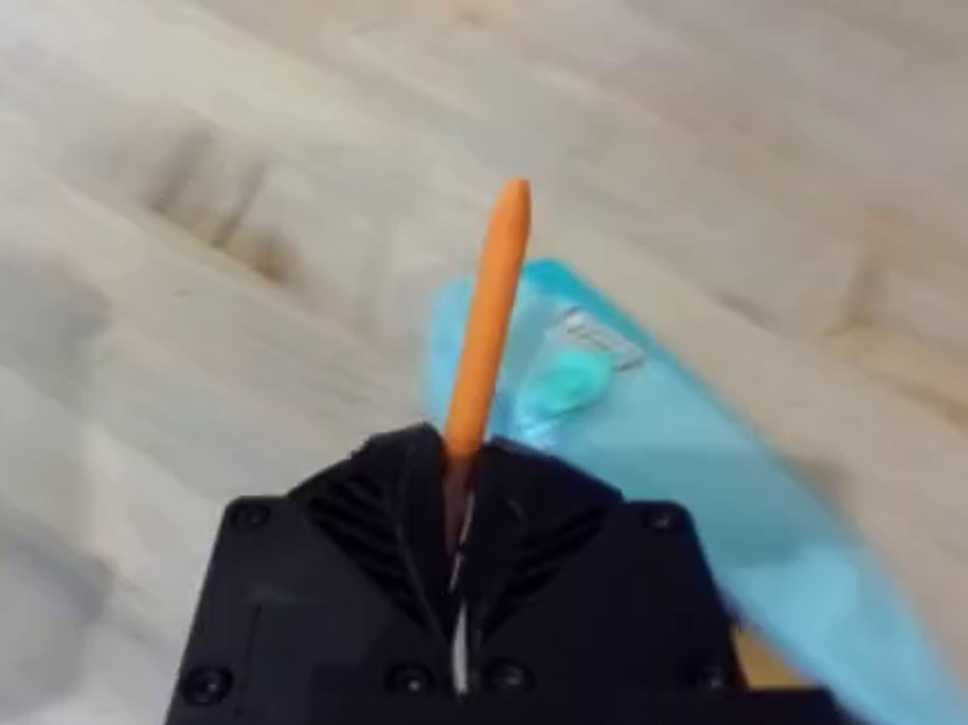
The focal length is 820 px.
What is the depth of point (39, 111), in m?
0.38
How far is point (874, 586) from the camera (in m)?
0.26
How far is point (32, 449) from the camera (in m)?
0.35
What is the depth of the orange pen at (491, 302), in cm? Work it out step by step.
Physical span: about 7.3 cm
Edges: (452, 485), (517, 181)
Span in the image = sqrt((517 - 452)^2 + (485 - 181)^2) = 311 px
Distance = focal length * physical span / span in the image = 820 * 7.3 / 311 = 19.2 cm
